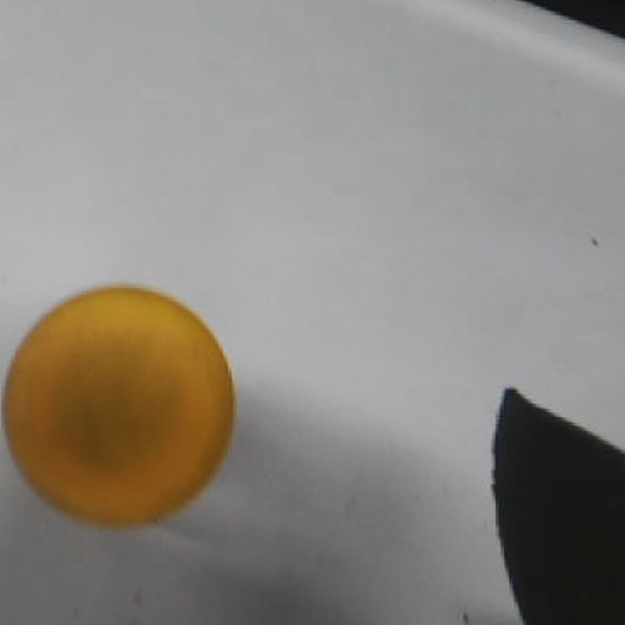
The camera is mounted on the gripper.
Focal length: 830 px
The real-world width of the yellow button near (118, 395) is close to 0.039 metres.
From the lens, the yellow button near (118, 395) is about 0.140 metres away.
